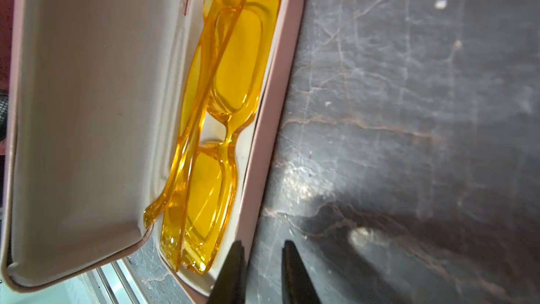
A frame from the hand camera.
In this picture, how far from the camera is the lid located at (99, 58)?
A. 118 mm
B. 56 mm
A.
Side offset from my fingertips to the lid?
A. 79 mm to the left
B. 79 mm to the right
A.
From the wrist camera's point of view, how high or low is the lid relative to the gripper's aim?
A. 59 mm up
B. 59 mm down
A.
